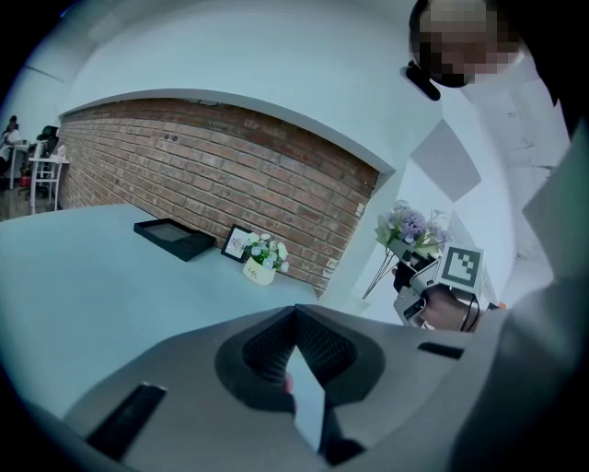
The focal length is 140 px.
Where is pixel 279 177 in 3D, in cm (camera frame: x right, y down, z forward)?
(-6.8, -26.7, 59.9)

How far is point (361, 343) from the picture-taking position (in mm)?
48

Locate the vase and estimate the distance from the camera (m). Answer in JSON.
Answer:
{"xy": [259, 270], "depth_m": 0.498}

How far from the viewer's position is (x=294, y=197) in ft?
2.043

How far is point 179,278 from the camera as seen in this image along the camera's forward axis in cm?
33.5

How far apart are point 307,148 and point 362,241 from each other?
1.620 ft

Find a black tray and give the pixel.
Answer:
(175, 239)

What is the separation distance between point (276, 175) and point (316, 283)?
0.575 meters

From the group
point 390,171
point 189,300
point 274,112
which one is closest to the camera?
point 189,300

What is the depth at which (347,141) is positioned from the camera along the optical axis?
1.597ft

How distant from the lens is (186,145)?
20.58 inches

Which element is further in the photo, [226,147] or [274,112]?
[226,147]

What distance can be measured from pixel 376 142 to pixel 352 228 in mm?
412

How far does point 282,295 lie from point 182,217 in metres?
0.622

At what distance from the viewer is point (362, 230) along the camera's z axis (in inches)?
24.18

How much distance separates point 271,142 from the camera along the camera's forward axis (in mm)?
563

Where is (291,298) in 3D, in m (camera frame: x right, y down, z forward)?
(-0.012, 0.243, 0.517)

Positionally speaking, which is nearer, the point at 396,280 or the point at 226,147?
the point at 396,280

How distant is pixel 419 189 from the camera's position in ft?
1.494
